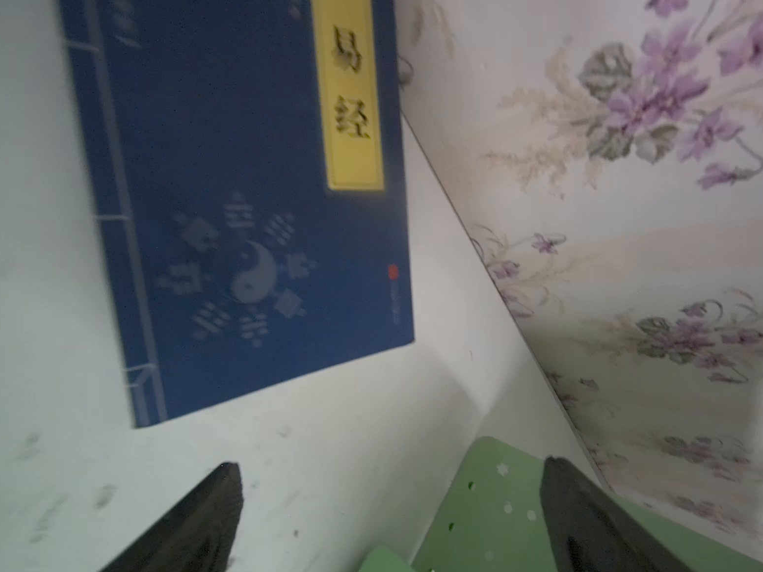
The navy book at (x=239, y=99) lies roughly 14.3 cm from the fingertips.
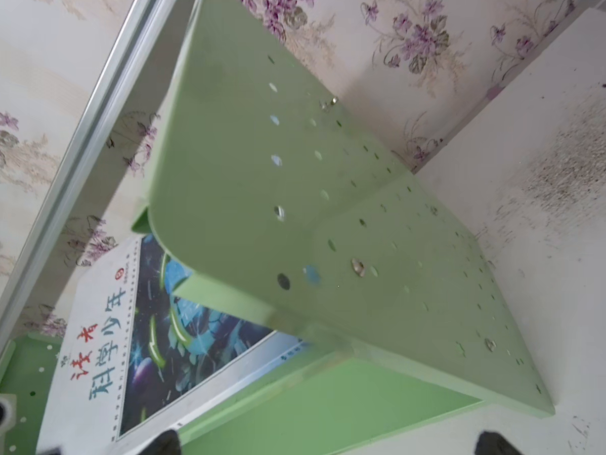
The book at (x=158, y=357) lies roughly 15.6 cm from the fingertips.
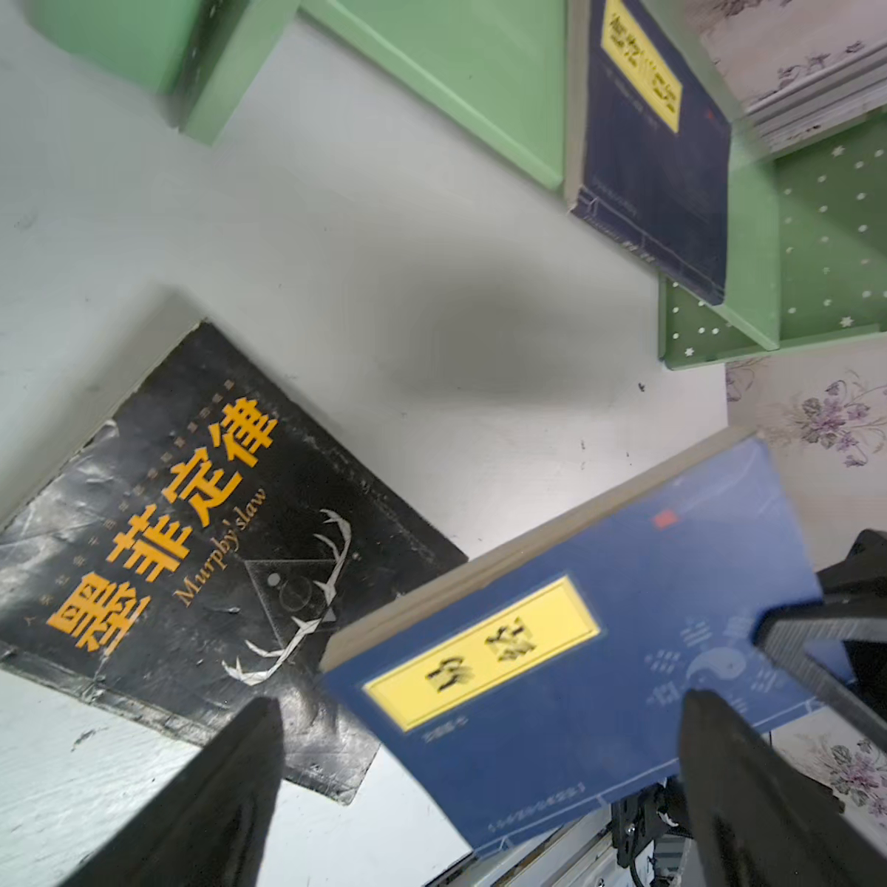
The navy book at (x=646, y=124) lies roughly 32.4 cm from the fingertips.
